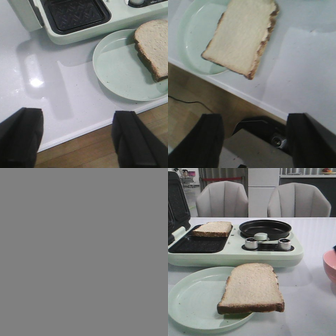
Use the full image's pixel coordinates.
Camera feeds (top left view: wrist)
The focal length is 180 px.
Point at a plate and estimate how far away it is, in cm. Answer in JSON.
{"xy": [119, 70], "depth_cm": 39.9}
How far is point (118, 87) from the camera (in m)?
0.375
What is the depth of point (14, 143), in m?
0.084
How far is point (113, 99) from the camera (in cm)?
36.7
